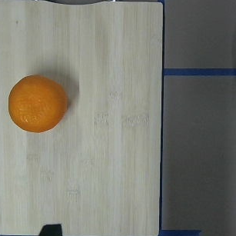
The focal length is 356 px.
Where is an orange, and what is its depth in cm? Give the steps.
Position in the image: (37, 102)
Edges: (8, 103), (68, 103)
Apparent span = 68 - 8 = 60 px
Physical span ≈ 7.1 cm
Distance from the camera = focal length × physical span / apparent span = 356 × 7.1 / 60 = 42.1 cm
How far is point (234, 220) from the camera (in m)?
0.53
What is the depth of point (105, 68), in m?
0.49
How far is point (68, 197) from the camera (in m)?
0.51
